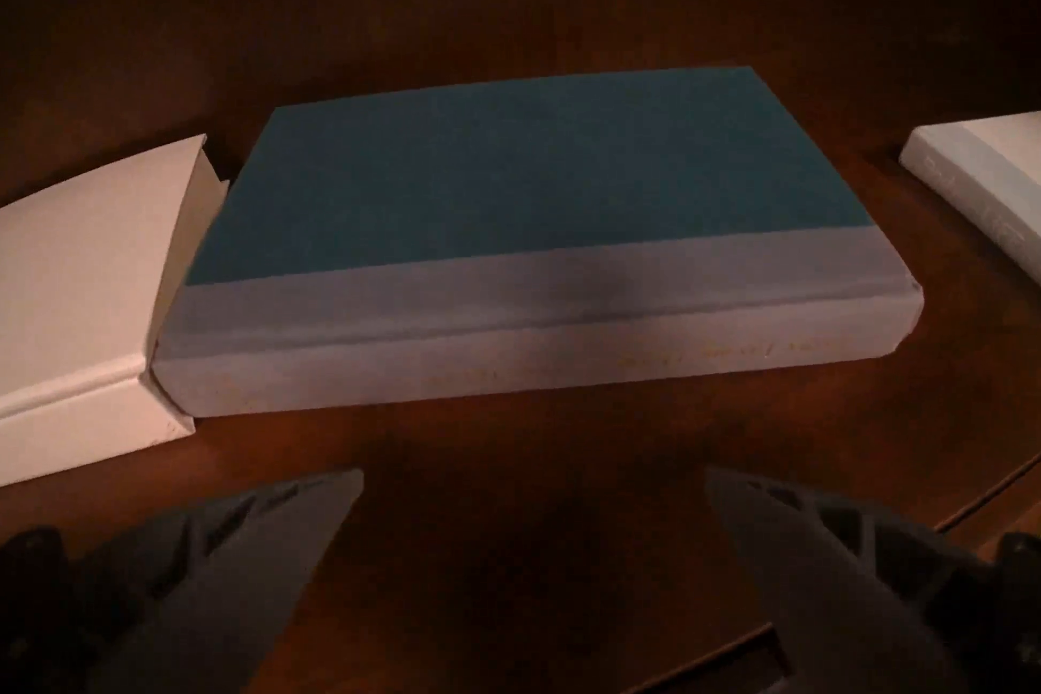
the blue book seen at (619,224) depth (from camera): 17.3 cm
